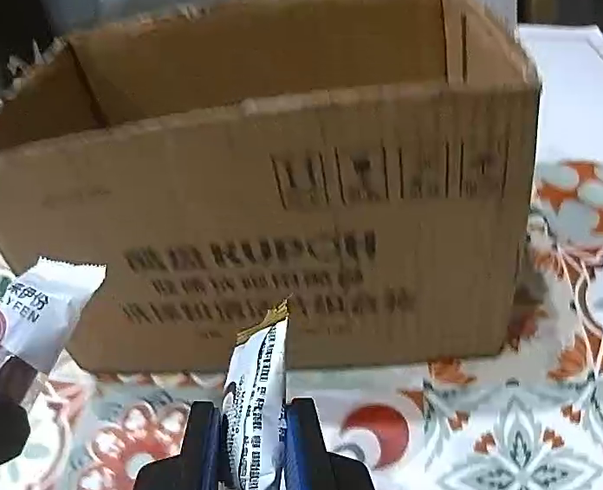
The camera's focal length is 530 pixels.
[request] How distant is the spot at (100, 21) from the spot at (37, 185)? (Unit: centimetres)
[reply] approximately 60.6 centimetres
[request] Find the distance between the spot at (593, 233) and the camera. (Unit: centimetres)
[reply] approximately 31.3 centimetres
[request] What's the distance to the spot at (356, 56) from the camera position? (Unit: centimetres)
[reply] approximately 29.7 centimetres
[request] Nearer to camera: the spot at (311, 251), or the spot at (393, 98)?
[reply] the spot at (393, 98)
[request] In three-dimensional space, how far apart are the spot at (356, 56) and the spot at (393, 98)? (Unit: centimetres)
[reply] approximately 15.0 centimetres
